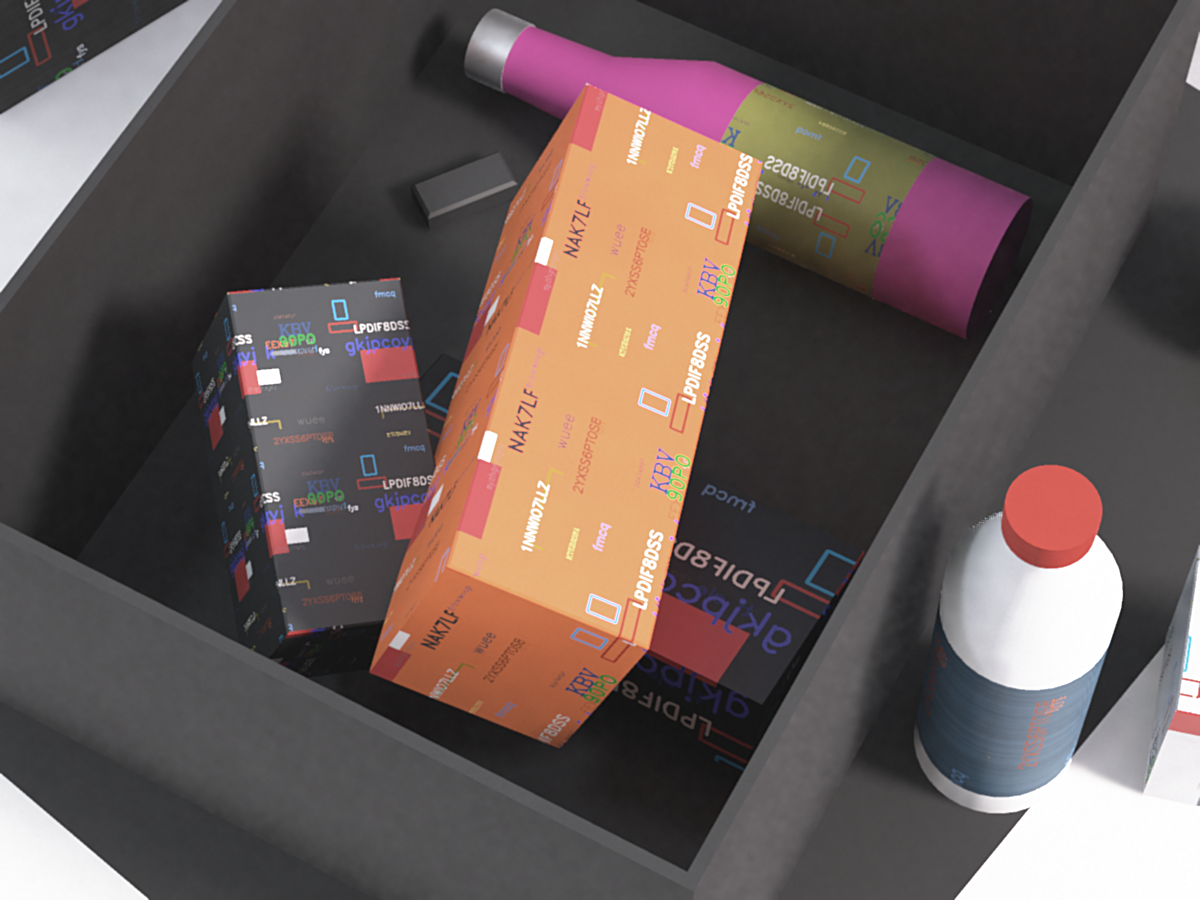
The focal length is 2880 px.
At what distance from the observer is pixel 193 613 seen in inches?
42.56

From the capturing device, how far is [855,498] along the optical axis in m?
1.10

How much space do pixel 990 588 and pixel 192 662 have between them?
10.06 inches

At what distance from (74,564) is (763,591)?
0.26 meters

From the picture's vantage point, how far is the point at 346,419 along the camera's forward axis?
3.171 feet

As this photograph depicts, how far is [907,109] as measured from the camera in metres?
1.18

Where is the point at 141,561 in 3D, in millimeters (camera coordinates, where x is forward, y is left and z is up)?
(1092, 174, -42)

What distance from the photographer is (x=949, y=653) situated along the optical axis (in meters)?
0.96

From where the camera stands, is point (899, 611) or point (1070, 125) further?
point (1070, 125)

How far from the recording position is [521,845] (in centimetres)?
89.5

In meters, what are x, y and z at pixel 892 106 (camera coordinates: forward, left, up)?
(1.186, -0.121, 0.142)

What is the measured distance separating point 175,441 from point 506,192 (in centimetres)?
16.8

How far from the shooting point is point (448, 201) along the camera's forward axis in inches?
45.51

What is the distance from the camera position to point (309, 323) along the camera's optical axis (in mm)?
973

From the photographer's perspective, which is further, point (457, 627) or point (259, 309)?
point (259, 309)

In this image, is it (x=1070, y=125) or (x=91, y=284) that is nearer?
(x=91, y=284)

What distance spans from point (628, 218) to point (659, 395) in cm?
7.0
